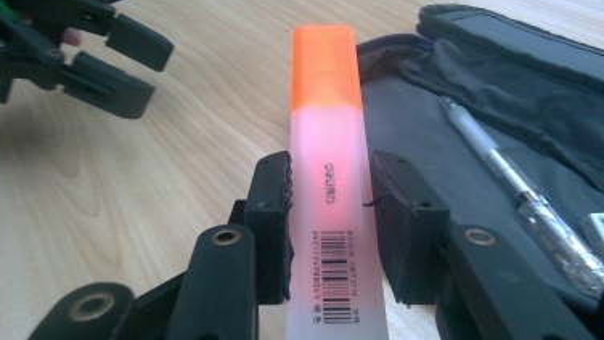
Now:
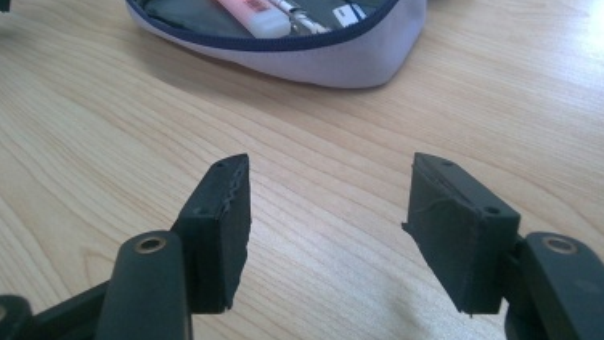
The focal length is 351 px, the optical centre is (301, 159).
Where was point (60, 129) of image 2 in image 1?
hidden
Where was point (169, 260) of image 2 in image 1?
on the gripper
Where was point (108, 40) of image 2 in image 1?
[268, 144]
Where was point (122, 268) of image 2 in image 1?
on the gripper
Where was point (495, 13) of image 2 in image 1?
out of view
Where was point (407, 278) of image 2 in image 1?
out of view
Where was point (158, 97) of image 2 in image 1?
hidden
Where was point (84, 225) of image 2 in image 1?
out of view
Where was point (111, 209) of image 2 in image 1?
out of view
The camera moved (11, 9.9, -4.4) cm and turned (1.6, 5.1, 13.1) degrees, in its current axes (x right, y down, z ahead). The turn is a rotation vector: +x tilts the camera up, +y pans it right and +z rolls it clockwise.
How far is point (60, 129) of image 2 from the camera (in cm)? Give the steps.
In image 1: hidden, so can't triangulate
Depth by eye ≈ 21.3 cm
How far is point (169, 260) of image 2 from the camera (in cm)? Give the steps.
In image 1: it moves with the camera, so can't triangulate
Depth by eye ≈ 6.2 cm
